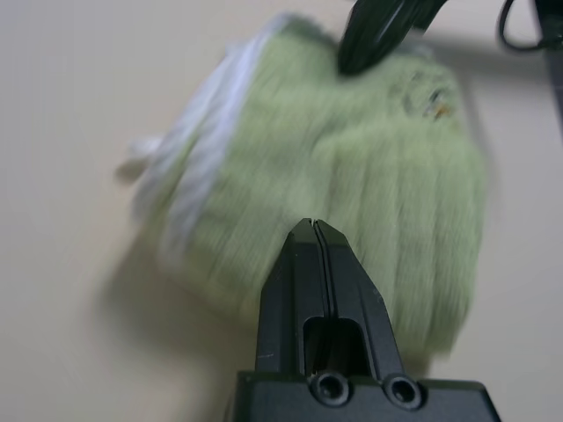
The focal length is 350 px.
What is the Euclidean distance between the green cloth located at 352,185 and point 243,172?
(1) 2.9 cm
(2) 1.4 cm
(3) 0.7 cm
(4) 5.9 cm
4
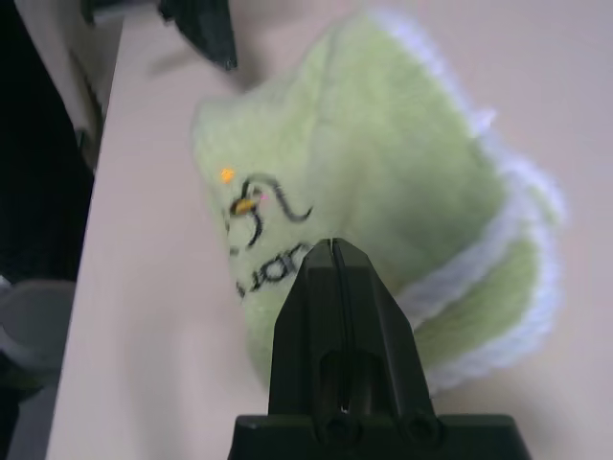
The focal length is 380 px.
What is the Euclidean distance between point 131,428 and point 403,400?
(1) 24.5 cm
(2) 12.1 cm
2
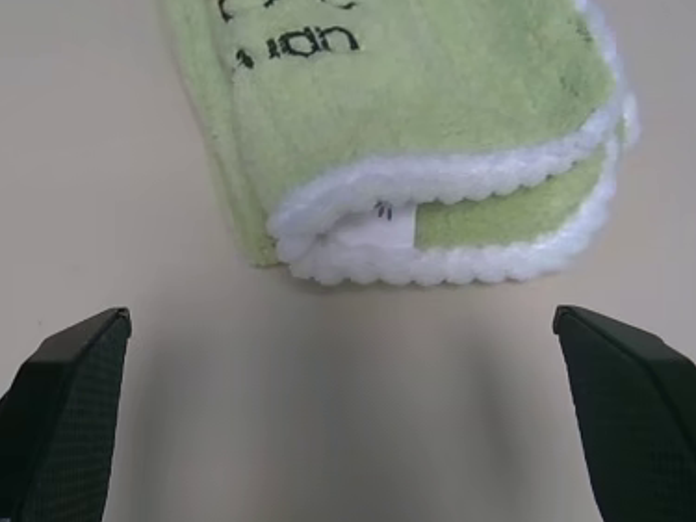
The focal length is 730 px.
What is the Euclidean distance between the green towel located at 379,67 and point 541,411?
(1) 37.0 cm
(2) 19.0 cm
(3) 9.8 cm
3
